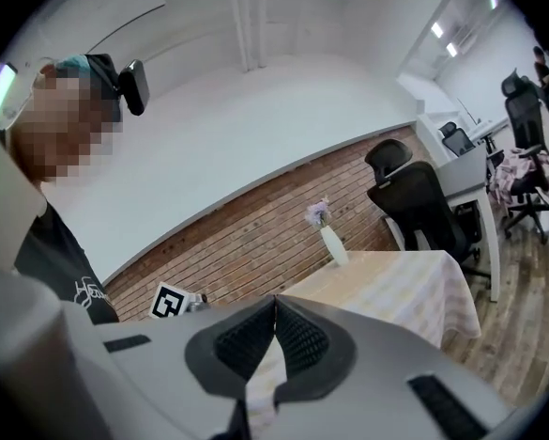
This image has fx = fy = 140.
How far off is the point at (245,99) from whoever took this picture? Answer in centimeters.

111 cm

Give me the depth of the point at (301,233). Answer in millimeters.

1012 mm

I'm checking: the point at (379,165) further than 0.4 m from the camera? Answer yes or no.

yes

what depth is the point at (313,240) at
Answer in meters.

1.01 m

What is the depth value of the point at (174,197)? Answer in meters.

0.90 m

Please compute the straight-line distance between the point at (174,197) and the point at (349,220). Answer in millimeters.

1341 mm

